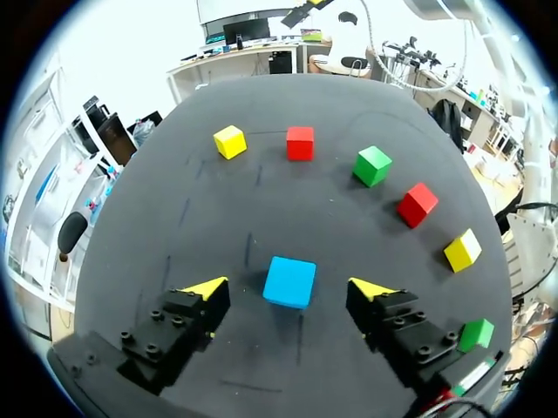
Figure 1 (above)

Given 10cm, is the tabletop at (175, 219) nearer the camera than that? No.
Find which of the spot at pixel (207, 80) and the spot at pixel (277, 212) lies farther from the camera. The more distant is the spot at pixel (207, 80).
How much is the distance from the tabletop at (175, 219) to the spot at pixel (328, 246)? About 17cm.
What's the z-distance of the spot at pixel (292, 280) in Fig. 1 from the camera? Approximately 11cm.
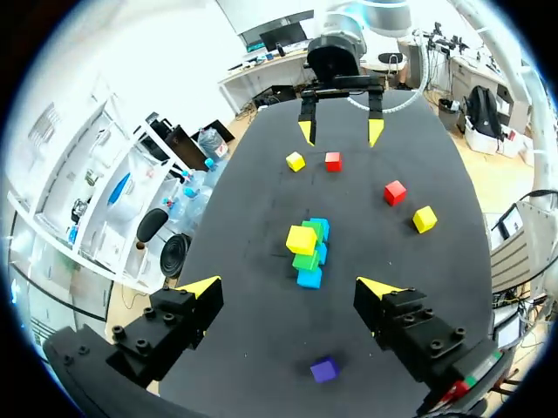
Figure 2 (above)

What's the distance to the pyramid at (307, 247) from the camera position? I'd estimate 23cm.
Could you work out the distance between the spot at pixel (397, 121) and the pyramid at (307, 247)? It's about 46cm.
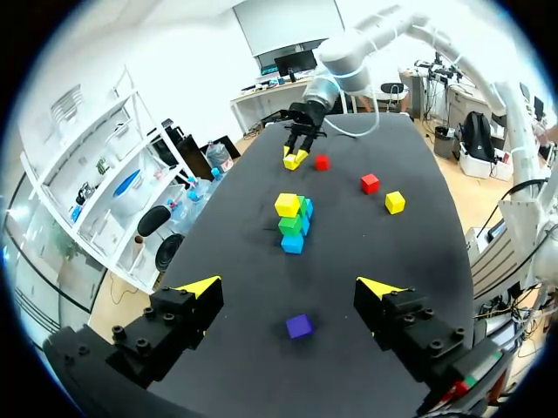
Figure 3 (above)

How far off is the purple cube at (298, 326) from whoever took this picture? 22cm, roughly.
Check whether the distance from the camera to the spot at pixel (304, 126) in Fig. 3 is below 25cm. No.
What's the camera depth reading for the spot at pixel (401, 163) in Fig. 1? About 21cm from the camera.
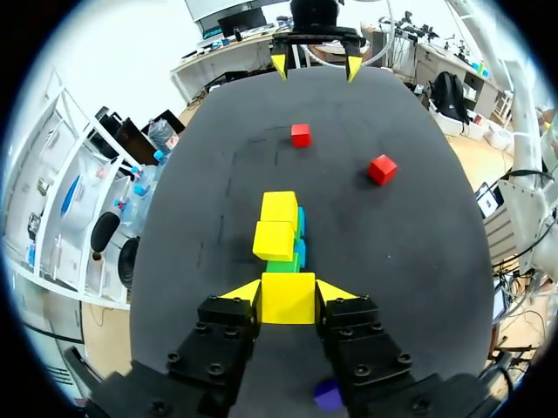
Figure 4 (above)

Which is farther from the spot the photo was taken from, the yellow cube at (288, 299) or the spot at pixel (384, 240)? Probably the spot at pixel (384, 240).
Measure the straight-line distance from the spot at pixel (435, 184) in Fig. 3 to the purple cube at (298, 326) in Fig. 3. 43cm
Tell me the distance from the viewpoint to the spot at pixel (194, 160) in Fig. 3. Depth: 176cm.
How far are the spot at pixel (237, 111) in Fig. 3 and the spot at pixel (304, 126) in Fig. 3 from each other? About 274cm apart.
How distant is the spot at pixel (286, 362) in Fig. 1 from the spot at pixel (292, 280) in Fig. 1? Around 7cm, point to point.
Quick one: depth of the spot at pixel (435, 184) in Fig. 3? Approximately 34cm.
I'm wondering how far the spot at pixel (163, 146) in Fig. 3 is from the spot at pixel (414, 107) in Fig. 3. Close to 341cm.
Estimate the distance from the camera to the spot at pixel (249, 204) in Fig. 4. Roughly 28cm.
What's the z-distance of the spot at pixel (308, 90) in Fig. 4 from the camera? Around 41cm.
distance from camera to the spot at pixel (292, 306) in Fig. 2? About 28cm.
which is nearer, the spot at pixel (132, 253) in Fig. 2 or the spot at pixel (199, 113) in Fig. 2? The spot at pixel (132, 253) in Fig. 2 is closer to the camera.
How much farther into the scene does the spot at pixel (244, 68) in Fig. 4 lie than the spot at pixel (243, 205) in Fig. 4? By about 197cm.
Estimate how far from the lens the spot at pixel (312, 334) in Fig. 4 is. 19cm, roughly.
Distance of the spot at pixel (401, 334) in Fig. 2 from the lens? Estimated at 5cm.
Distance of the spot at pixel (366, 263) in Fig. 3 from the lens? Maybe 28cm.
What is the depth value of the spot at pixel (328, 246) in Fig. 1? 16cm or so.
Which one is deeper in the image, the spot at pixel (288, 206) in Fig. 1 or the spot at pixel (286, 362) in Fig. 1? The spot at pixel (288, 206) in Fig. 1.
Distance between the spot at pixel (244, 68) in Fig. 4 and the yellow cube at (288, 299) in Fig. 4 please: About 332cm apart.
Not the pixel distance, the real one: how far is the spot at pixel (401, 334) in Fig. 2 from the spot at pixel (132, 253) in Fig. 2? Just about 170cm.
